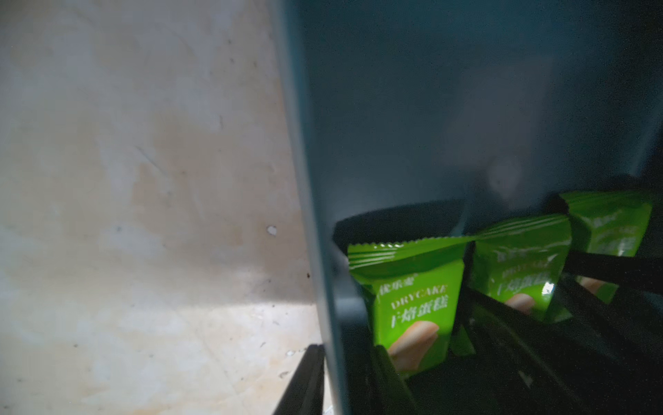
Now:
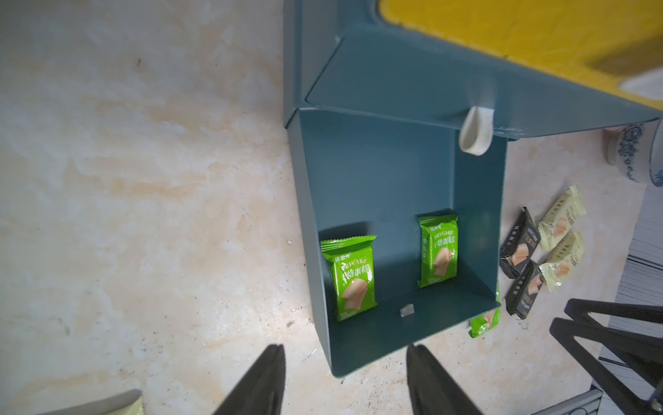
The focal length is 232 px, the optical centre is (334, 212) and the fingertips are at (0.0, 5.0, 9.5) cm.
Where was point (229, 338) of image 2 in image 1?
[169, 402]
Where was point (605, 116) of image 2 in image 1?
out of view
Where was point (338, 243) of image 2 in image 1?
[387, 251]
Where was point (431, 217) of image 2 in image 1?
[591, 194]
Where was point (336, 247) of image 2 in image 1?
[381, 261]
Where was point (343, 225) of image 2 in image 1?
[394, 209]
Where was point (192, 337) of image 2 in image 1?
[94, 407]
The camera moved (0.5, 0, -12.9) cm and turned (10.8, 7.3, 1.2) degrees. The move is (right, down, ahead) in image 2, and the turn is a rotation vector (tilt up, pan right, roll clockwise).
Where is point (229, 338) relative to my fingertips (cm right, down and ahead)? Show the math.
Same point in image 1: (169, 402)
Lens distortion: small
With the camera's turn undone = (169, 402) rotated by (-10.8, -7.3, -1.2) degrees = (79, 529)
Disparity in y = 529 − 338 = 191 px
Pixels from centre = 529 − 212 = 317 px
Depth = (focal length × move down − pixels from centre × move ahead) / disparity = (232 × 0 − 317 × (-12.9)) / 191 = (0 − (-4089.3)) / 191 = 4089.3 / 191 = 21.4 cm
Right of the camera ≈ -9.7 cm
Down from the camera ≈ 10.8 cm
From the fingertips = (right, down, depth) − fingertips = (-9.7, 10.8, 21.4) − (0.0, 5.0, 9.5) = (-9.7, 5.8, 11.9) cm
Between the fingers? no
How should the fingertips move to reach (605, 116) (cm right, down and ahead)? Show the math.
Same point in image 1: out of view, so can't triangulate
Estimated depth ≈ 12.2 cm
Right of the camera ≈ 14.3 cm
Down from the camera ≈ -4.8 cm
From the fingertips = (right, down, depth) − fingertips = (14.3, -4.8, 12.2) − (0.0, 5.0, 9.5) = (14.3, -9.8, 2.7) cm
Between the fingers? no
